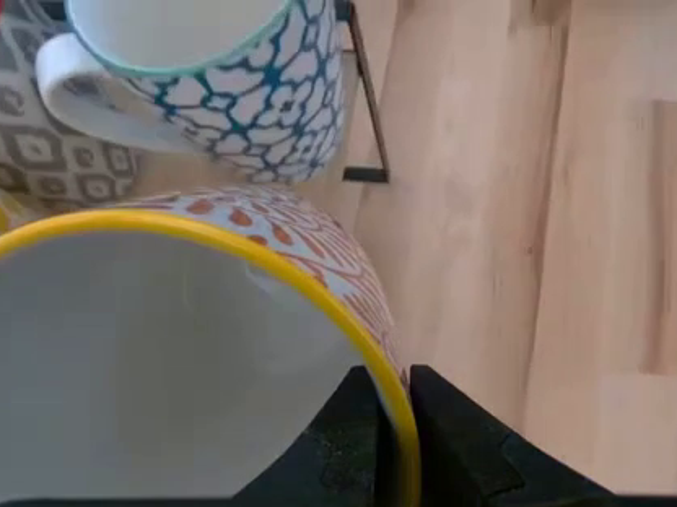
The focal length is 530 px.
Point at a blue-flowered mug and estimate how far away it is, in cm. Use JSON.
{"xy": [228, 64], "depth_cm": 15.9}
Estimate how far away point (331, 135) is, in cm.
23.6
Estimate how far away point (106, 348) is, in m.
0.130
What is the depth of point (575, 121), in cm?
39.6
